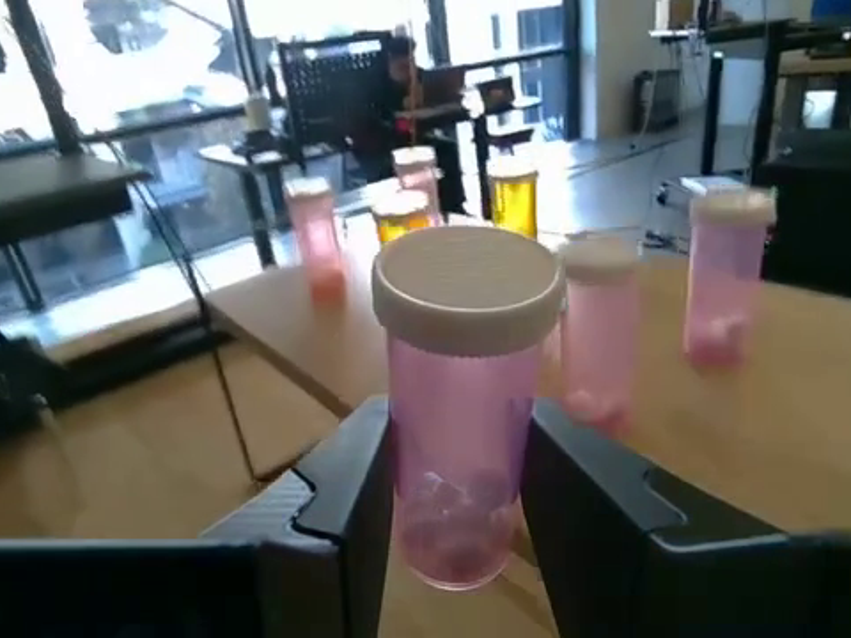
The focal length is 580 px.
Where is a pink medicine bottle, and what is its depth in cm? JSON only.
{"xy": [598, 257], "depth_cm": 16.8}
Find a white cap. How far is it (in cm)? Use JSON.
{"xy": [468, 280], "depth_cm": 7.8}
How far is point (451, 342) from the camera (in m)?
0.08
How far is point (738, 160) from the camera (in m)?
3.41
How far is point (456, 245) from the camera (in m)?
0.09
